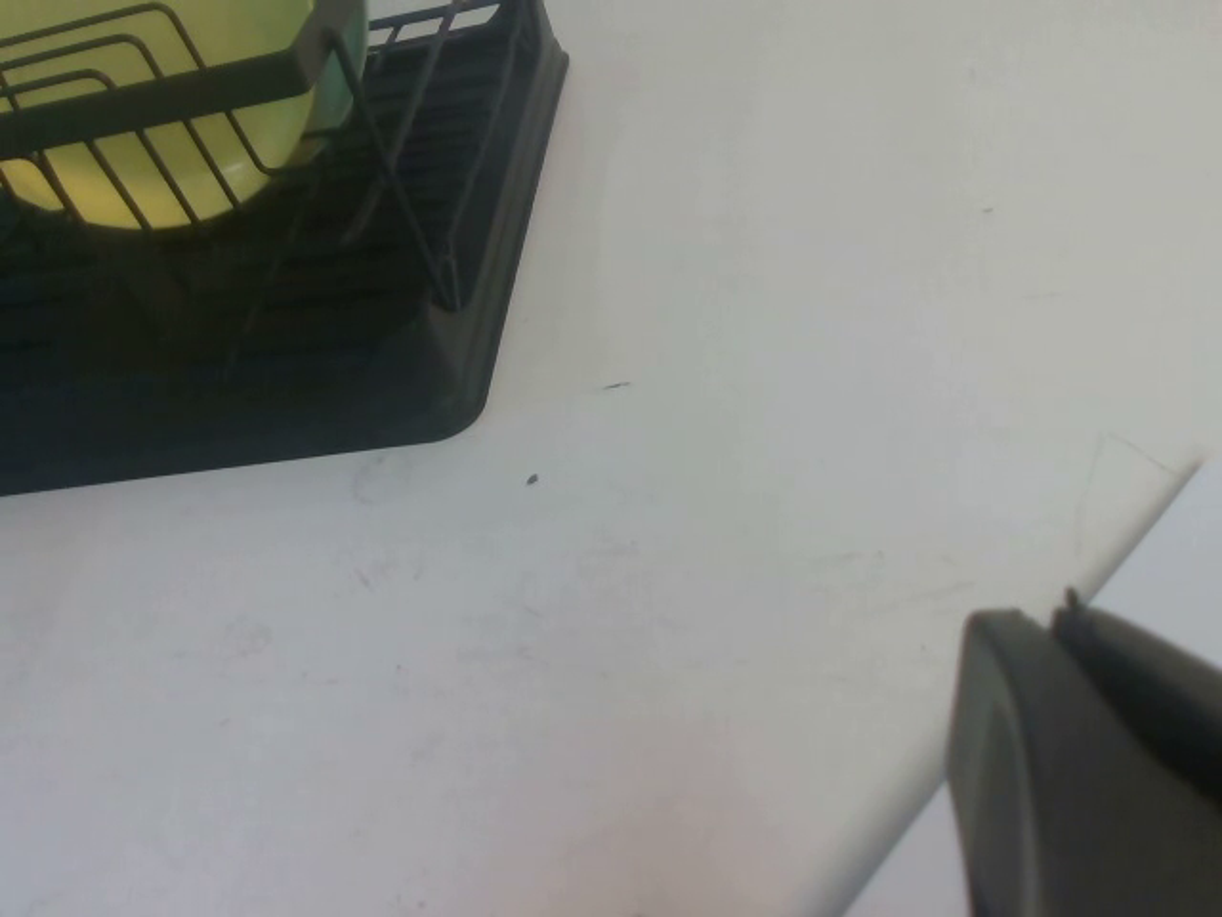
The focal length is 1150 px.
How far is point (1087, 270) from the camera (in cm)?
36.1
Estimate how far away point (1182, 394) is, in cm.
31.4
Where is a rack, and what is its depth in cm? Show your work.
Pixel: (319, 319)
Endpoints: (283, 50), (283, 457)
Size in the image = 457 − 50 = 407 px
True size ≈ 12.7 cm
Distance = focal length × true size ÷ size in the image = 1150 × 12.7 ÷ 407 = 35.9 cm
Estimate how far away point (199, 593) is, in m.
0.35
